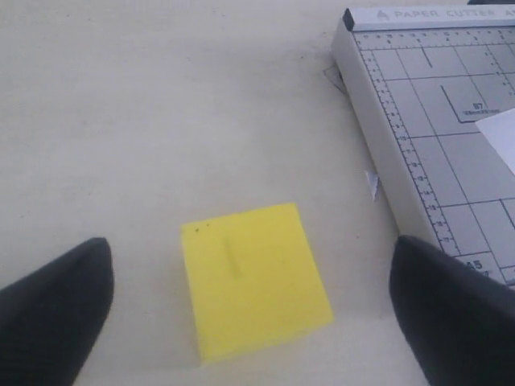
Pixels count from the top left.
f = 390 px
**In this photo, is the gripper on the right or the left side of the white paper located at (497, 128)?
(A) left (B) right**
(A) left

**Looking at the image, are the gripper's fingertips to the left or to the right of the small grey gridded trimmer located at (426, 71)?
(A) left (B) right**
(A) left

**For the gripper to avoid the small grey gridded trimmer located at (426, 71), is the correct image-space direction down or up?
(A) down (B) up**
(A) down

